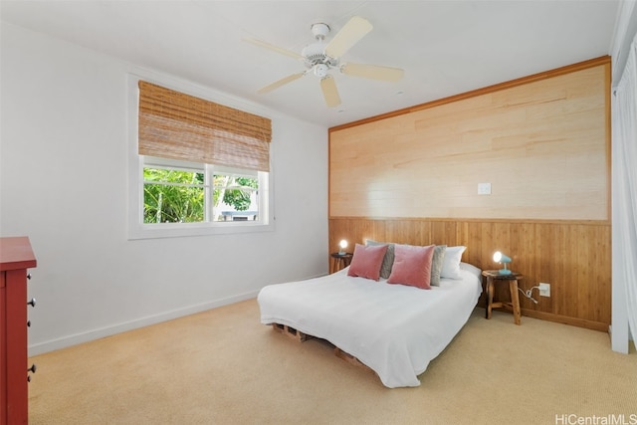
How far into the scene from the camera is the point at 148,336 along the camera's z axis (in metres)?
2.83

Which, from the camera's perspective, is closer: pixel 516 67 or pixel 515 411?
pixel 515 411

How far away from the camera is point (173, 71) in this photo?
10.2ft

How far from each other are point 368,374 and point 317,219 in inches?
120

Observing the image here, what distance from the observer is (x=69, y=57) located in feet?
8.61

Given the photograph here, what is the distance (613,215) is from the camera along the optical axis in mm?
2461

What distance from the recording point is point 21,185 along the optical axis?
94.4 inches

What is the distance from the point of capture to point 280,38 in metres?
2.49

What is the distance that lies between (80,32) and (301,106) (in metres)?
2.38

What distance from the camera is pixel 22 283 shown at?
1061 millimetres

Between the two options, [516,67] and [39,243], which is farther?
[516,67]

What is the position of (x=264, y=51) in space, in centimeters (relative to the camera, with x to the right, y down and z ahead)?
(-48, -143, 269)

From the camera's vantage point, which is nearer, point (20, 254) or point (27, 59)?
point (20, 254)

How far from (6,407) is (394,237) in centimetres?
397

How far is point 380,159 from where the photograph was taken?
14.8ft

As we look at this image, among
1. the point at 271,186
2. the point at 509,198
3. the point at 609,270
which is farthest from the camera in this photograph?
the point at 271,186

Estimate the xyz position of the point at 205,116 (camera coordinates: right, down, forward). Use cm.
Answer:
(-131, -110, 351)

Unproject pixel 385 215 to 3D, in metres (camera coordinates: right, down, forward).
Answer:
(0.99, 0.04, 4.47)

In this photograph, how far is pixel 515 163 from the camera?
10.9 ft

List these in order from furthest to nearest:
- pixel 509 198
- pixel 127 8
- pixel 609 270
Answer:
pixel 509 198, pixel 609 270, pixel 127 8

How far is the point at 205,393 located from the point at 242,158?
2.70m

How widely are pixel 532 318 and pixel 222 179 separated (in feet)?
12.7

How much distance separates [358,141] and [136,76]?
3010 millimetres
